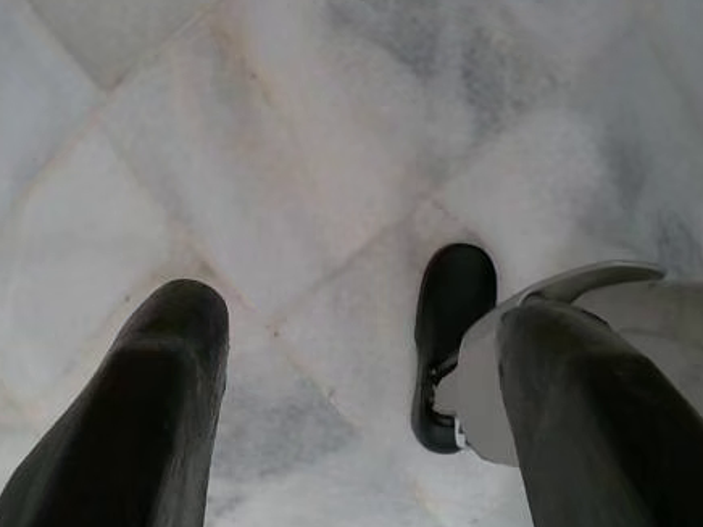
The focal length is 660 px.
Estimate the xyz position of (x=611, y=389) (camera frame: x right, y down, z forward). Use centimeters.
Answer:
(2.8, 1.4, 7.3)

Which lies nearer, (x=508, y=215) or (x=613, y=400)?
(x=613, y=400)

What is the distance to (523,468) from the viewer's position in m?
0.098

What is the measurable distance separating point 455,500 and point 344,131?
0.368m

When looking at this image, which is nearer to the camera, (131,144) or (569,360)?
(569,360)

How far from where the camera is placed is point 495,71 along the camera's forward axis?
0.615m

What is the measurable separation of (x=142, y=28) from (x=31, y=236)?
23.2 cm

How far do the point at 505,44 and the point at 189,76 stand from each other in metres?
0.297

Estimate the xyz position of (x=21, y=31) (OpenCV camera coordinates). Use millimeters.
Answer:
(-323, -228, 629)

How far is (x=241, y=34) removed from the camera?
62.1cm

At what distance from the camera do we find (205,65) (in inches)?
24.54

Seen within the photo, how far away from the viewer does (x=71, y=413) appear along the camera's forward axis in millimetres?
65

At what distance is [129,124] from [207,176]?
0.091m

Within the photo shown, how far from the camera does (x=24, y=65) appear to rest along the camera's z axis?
630mm

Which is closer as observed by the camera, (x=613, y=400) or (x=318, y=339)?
(x=613, y=400)

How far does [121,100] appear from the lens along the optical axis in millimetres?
628

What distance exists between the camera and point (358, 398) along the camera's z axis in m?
0.628

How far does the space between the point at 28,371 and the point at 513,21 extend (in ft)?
1.899

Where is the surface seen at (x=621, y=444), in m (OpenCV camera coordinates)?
(0.027, 0.018, 0.067)

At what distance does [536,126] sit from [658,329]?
0.442 metres

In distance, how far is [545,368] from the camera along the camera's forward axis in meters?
0.087
